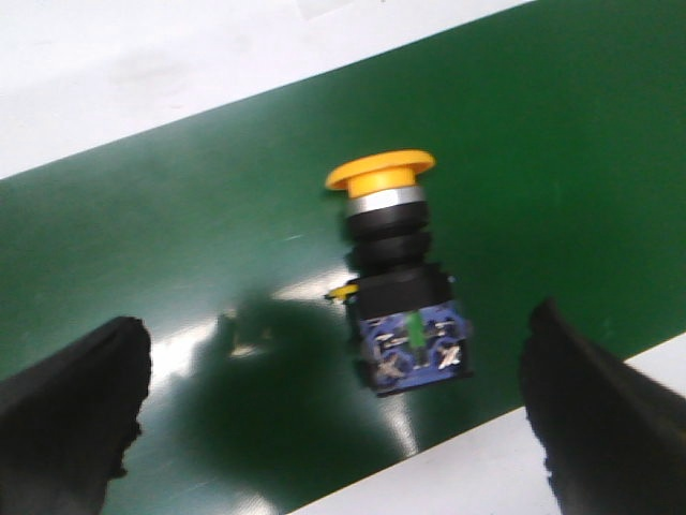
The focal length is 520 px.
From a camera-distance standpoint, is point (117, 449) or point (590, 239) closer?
point (117, 449)

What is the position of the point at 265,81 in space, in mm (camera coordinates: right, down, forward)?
(-40, -78, 268)

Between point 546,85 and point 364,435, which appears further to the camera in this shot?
point 546,85

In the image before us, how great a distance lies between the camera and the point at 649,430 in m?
0.07

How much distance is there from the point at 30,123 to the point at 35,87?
20 millimetres

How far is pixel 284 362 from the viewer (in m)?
0.19

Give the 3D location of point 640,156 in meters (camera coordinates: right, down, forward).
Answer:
(0.123, -0.032, 0.219)

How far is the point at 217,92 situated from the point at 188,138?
7.0cm

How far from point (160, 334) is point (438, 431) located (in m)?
0.11

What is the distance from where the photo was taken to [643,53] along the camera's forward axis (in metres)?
0.22

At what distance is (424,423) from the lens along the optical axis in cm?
19.5

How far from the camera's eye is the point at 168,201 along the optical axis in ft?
0.66

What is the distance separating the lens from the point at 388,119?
0.21 metres

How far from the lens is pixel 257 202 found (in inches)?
7.99

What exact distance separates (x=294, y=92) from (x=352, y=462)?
0.14m

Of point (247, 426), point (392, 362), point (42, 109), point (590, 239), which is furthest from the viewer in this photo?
point (42, 109)

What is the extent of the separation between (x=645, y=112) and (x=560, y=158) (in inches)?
1.69

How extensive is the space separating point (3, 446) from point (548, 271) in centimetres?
18.8

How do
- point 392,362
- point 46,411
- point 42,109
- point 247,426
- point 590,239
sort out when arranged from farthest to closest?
point 42,109 > point 590,239 > point 247,426 > point 392,362 > point 46,411

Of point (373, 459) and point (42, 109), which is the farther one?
point (42, 109)

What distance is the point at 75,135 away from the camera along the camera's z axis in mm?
257

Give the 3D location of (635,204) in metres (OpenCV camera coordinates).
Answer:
(0.119, -0.012, 0.216)

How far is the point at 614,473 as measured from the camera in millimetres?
74
